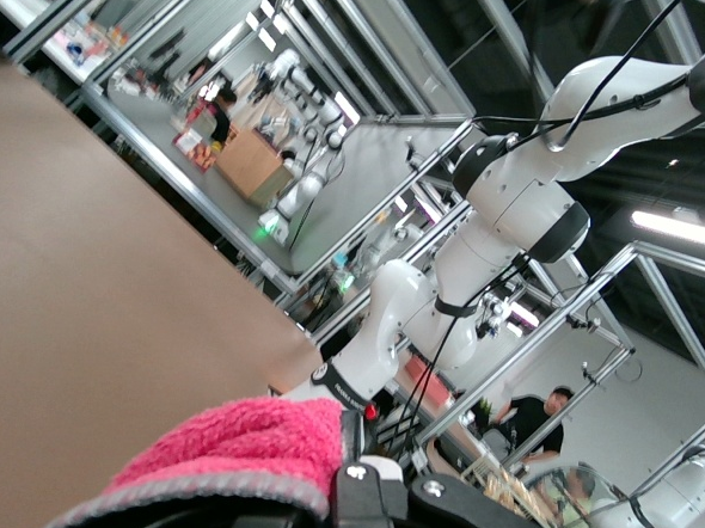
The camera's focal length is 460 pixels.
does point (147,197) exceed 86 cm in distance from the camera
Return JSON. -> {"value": true}
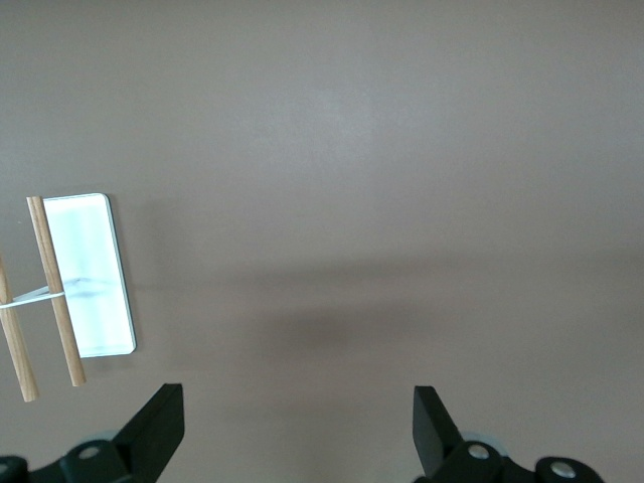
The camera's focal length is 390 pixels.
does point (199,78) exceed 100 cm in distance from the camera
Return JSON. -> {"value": false}
